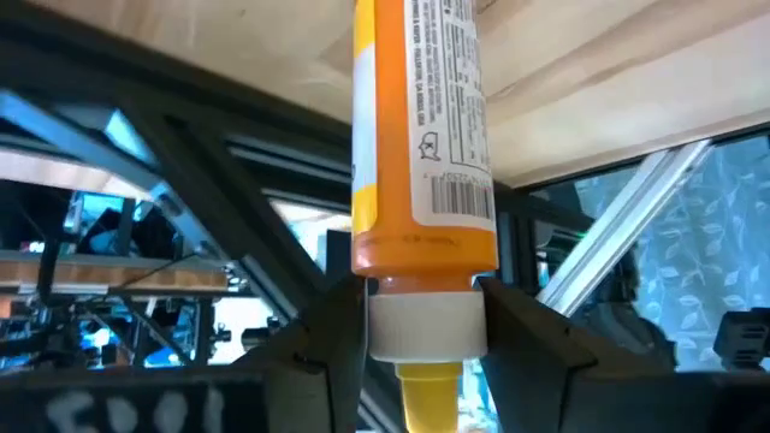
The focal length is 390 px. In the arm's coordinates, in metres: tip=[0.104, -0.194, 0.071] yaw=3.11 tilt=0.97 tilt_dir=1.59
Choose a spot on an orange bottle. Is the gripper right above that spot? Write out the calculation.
Orange bottle: pixel (421, 132)
Going straight down, the gripper lands at: (397, 43)
Gap right in the image ≈ 0.000 m
Gap up in the image ≈ 0.029 m (measured parallel to the ground, though from here the point appears below the landing spot)
Image right, in the arm's axes = (cos(yaw), sin(yaw)) = (cos(3.11), sin(3.11)) = (-1.000, 0.032)
Image up, in the arm's axes = (-sin(yaw), cos(yaw)) = (-0.032, -1.000)
Move = gap right × image right + gap up × image up = 0.000 × (-1.000, 0.032) + 0.029 × (-0.032, -1.000) = (-0.001, -0.029) m
Goal = tip + move = (0.104, -0.194) + (-0.001, -0.029) = (0.103, -0.223) m
Distance to move = √((-0.001)² + (-0.029)²) = 0.029 m
Lined up (within 0.02 m)? 0.029 ≥ 0.02, so no
